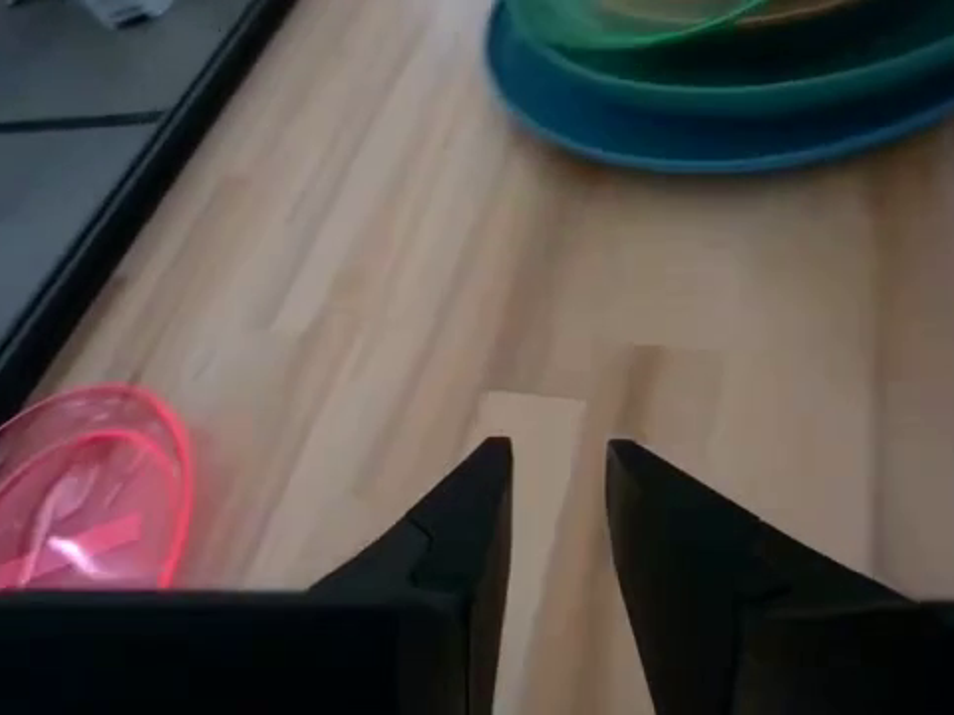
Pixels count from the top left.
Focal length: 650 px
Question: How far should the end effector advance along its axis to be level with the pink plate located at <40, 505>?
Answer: 5.9 inches along the approach axis.

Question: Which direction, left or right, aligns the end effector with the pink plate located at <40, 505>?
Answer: The answer is left.

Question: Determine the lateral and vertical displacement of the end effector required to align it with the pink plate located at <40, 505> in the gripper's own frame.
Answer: Shift 8.8 inches to the left and 4.1 inches down.

